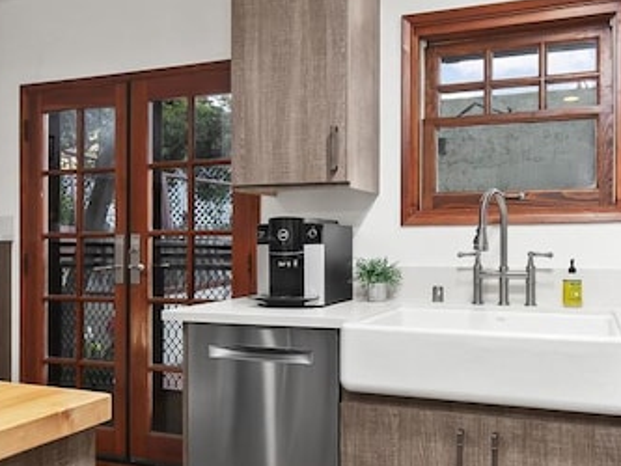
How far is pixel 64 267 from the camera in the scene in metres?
3.57

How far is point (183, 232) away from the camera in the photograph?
3171 mm

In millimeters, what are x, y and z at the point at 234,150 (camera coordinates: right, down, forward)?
(-302, -340, 2558)

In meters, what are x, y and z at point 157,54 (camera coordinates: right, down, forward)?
(-0.76, -0.91, 3.24)

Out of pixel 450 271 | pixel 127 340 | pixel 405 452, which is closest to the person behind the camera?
pixel 405 452

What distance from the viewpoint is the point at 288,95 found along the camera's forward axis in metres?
2.43

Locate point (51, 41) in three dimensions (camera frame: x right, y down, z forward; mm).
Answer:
(-1402, -1049, 3572)

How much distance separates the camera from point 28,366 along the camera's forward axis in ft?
11.9

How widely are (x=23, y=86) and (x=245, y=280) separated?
1.81 m

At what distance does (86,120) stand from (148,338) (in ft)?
4.08

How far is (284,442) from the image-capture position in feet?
6.69

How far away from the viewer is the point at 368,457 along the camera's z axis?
191 centimetres

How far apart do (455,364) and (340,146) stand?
3.24 feet

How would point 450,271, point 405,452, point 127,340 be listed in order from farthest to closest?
point 127,340 > point 450,271 > point 405,452

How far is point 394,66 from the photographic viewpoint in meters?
2.57

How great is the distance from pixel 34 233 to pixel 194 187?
111cm

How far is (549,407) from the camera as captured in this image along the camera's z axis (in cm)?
163

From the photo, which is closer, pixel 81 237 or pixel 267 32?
pixel 267 32

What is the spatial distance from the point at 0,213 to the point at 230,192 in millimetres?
1527

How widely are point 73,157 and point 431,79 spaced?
2.06m

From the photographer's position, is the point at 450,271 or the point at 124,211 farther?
the point at 124,211

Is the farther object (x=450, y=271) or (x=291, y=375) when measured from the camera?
(x=450, y=271)

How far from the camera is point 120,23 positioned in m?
3.35
